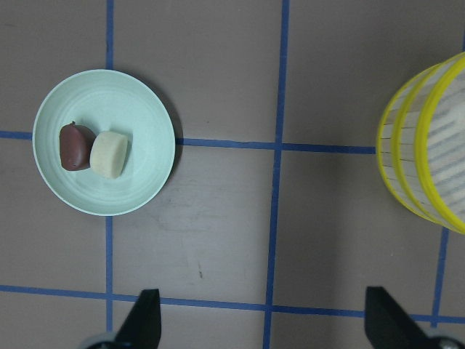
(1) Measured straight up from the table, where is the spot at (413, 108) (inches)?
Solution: 3.8
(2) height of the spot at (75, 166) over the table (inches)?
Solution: 1.6
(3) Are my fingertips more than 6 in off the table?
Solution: Yes.
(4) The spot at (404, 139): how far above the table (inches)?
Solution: 3.5
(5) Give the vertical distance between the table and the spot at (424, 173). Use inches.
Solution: 4.9
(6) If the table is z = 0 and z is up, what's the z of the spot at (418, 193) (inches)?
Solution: 4.2
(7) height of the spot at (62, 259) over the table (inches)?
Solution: 0.0
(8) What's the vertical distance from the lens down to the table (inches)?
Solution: 18.7
